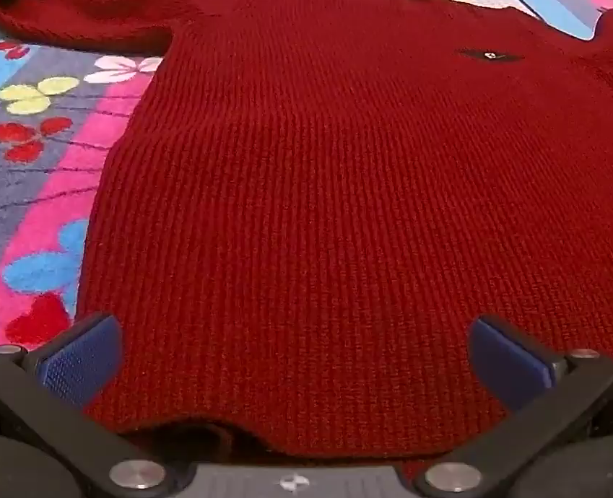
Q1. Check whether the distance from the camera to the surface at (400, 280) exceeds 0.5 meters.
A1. no

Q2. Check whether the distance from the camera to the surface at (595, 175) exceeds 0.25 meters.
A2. yes

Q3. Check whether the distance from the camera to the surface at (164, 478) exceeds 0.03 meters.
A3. yes

